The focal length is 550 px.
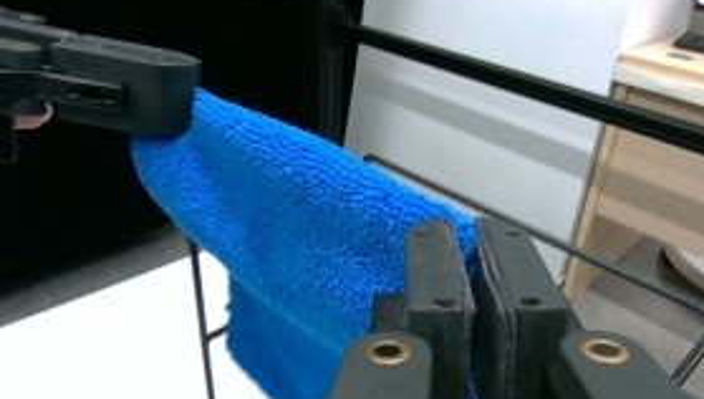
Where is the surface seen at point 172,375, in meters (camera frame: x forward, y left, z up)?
(0.508, 0.160, -0.159)

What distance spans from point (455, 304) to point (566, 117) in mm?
1423

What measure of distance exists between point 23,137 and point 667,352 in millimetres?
1735

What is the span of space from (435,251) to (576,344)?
0.109 ft

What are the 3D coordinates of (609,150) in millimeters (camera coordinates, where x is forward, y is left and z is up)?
(1358, -665, 128)

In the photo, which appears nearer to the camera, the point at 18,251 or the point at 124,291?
the point at 124,291

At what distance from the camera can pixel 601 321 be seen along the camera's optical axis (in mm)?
1534

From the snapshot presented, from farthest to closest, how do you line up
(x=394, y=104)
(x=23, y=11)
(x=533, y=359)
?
(x=394, y=104), (x=23, y=11), (x=533, y=359)

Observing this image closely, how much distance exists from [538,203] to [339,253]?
145.3 cm

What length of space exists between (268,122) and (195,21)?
1390 millimetres

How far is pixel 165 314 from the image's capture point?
581mm

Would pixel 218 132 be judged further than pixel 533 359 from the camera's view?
Yes

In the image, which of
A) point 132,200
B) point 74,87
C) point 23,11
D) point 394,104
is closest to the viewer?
point 74,87

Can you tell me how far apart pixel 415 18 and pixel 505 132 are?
0.438m

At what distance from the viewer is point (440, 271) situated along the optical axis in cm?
8.7

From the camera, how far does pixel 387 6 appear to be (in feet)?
5.626

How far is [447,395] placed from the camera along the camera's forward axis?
3.01 inches

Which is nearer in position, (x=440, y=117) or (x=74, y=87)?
(x=74, y=87)

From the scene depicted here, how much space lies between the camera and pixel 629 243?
1.829 m

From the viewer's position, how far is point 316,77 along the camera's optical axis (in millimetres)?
1562

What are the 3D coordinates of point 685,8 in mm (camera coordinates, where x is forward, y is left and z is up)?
(1408, -898, 516)

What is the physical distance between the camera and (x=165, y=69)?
17.9 cm

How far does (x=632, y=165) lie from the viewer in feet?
4.363
